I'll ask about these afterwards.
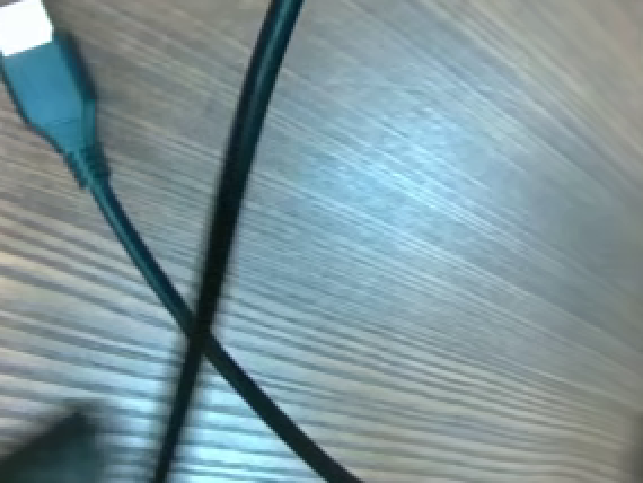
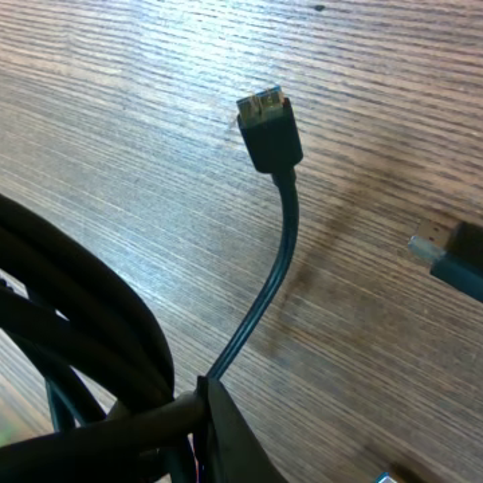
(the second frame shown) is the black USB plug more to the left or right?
Right
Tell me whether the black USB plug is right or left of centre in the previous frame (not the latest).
Left
